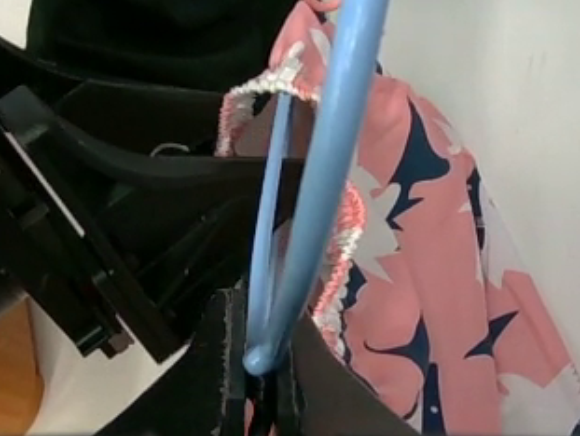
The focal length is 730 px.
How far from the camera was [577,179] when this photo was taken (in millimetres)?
559

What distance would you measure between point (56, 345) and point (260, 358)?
0.55 m

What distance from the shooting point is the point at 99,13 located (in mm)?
380

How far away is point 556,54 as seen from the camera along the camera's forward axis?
60.6cm

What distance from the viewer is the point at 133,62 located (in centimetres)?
38.5

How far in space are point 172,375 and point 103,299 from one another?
0.418ft

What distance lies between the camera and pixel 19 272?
0.20 meters

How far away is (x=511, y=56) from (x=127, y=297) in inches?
19.61

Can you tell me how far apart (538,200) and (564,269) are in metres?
0.06

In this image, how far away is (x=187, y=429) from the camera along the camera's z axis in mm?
79

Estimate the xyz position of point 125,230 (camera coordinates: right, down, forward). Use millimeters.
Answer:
(-46, 3, 203)

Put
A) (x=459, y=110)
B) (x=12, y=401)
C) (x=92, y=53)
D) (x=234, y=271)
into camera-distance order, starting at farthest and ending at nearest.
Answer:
(x=459, y=110), (x=12, y=401), (x=92, y=53), (x=234, y=271)

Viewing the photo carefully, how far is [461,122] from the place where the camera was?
603mm

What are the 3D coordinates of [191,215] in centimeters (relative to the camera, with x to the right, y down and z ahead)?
(-3.0, -0.1, 21.9)

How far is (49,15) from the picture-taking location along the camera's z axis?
36.0 cm

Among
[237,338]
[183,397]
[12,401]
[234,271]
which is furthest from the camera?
[12,401]

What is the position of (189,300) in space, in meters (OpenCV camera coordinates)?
(-0.032, 0.026, 0.232)

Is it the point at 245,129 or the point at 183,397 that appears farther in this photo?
the point at 245,129

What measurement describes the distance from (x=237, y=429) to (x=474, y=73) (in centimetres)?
57.9

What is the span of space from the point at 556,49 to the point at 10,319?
1.613ft

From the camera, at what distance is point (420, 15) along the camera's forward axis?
25.85 inches

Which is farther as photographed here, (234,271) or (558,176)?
(558,176)

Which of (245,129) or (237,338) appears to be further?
(245,129)
